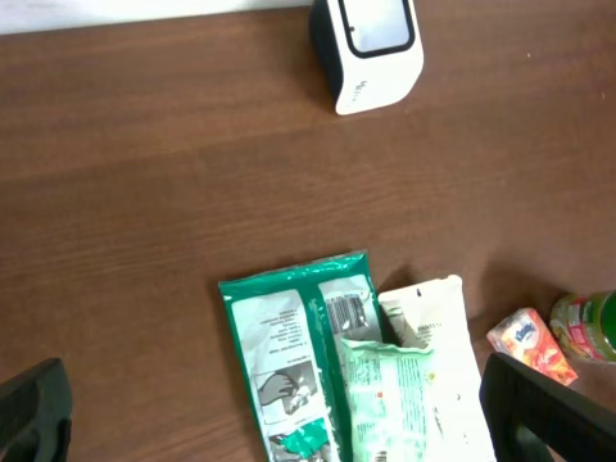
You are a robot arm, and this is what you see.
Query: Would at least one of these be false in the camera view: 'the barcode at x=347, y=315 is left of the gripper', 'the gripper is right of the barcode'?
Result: Yes
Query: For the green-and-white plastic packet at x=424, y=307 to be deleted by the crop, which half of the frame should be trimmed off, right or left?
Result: Right
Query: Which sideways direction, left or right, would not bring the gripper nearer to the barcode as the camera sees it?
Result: Left
